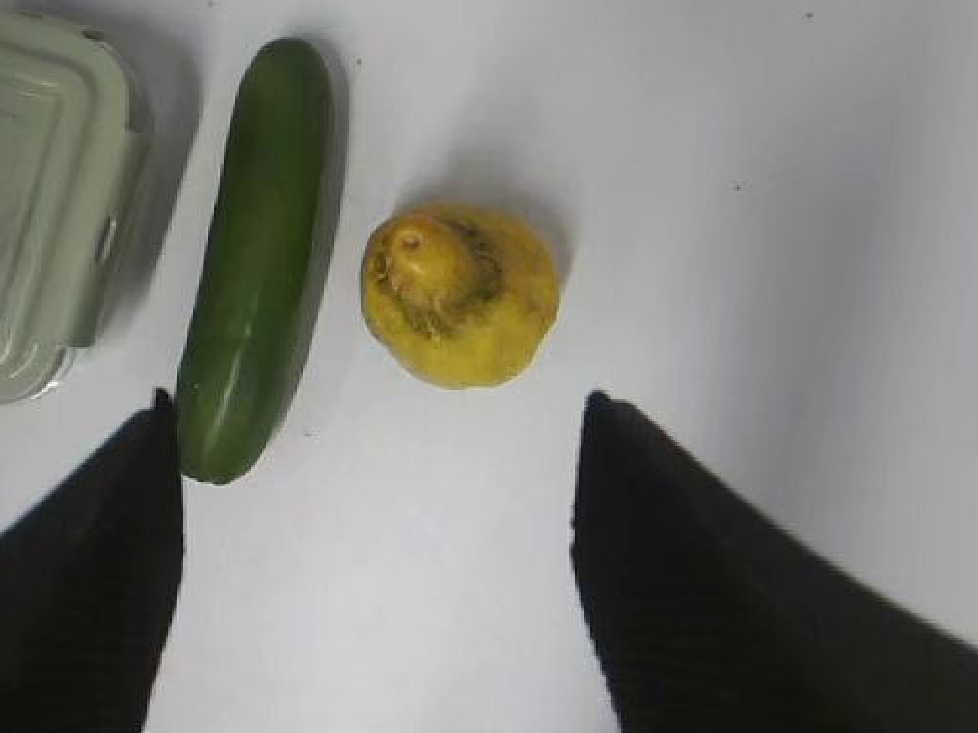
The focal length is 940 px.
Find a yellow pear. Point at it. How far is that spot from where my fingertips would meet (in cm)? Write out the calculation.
Where the fingertips would meet: at (377, 466), depth ~ 12.1 cm
Yellow pear: at (456, 278), depth ~ 30.6 cm
Forward = object depth - fingertip depth = 30.6 - 12.1 = 18.5 cm
Right of the fingertips ~ 2.4 cm
Down from the fingertips ~ -2.2 cm
Distance = sqrt(forward**2 + right**2 + down**2) = sqrt(18.5**2 + 2.4**2 + (-2.2)**2) = 18.8 cm
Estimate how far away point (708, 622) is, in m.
0.080
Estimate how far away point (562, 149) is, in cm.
38.4
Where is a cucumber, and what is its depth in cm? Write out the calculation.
Pixel: (242, 350)
Edge pixels: (216, 482), (306, 44)
Apparent size = sqrt((306 - 216)**2 + (482 - 44)**2) = 447 px
Physical size ~ 17.6 cm
Distance from the camera = focal length * physical size / apparent size = 940 * 17.6 / 447 = 37.0 cm
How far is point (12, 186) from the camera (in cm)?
35.8
